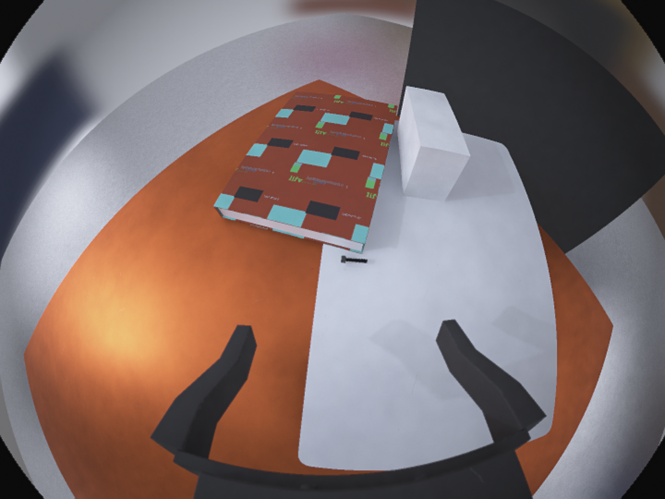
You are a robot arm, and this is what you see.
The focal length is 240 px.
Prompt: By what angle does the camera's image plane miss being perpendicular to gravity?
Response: 24 deg

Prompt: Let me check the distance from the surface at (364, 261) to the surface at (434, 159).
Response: 0.104 m

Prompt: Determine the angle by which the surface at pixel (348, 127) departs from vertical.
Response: 90 deg

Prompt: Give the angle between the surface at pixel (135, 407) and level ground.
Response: 0 deg

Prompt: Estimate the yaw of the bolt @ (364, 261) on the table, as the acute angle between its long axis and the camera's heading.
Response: 81 deg

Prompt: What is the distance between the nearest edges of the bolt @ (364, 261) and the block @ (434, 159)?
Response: 0.080 m

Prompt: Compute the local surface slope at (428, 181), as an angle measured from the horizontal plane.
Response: 90 deg

